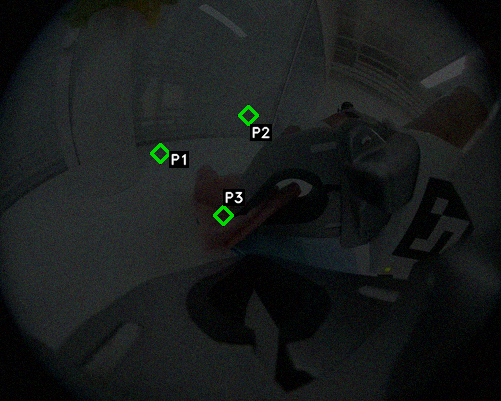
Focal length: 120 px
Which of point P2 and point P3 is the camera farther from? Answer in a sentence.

Point P2 is further.

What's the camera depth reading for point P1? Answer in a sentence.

It's 262 mm away.

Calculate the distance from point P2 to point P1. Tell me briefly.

Around 584 mm, point to point.

